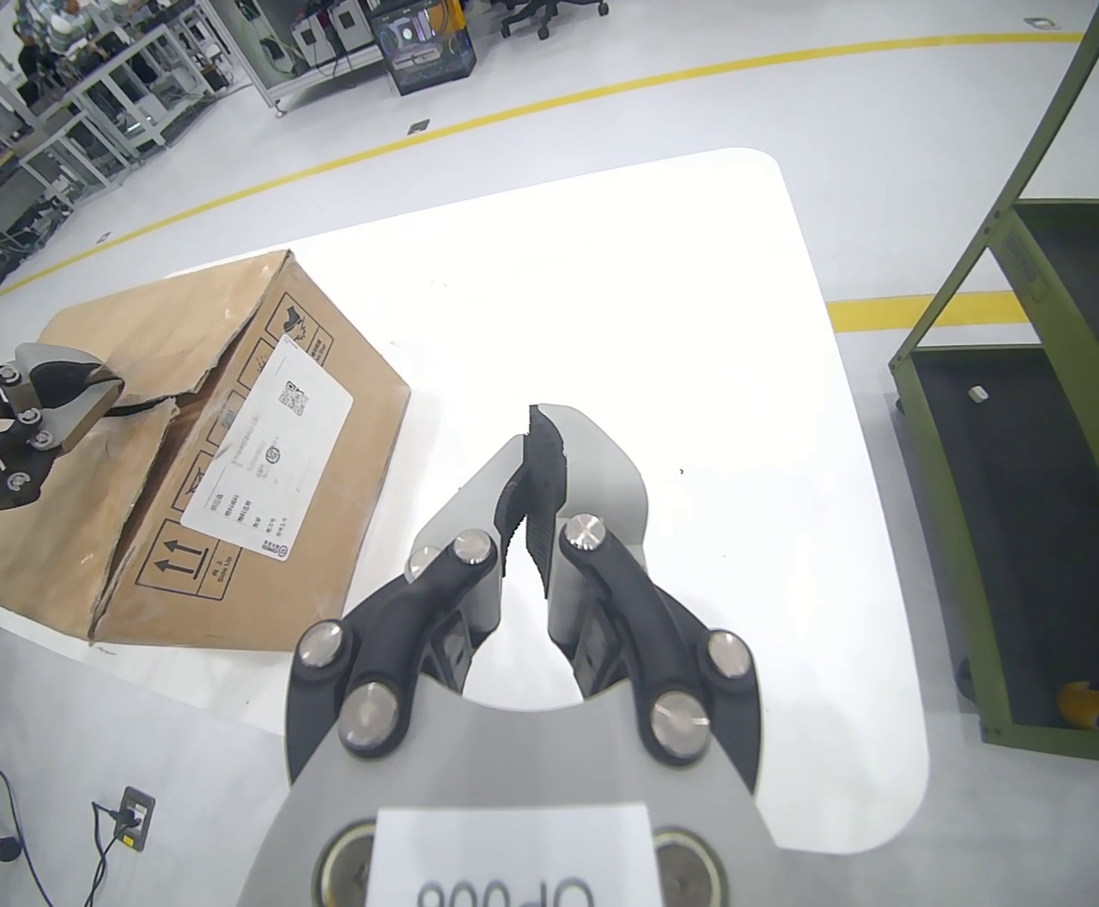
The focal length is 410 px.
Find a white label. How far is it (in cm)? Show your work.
Position in the image: (253, 496)
Edges: (231, 542), (324, 371)
Apparent span = √((324 - 231)² + (542 - 371)²) = 195 px
Actual span ≈ 12.7 cm
Depth = focal length × actual span / apparent span = 410 × 12.7 / 195 = 26.7 cm
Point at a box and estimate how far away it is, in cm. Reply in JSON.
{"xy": [105, 558], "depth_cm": 18.0}
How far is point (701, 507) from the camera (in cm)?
27.5
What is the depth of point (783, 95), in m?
1.50
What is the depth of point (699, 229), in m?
0.40
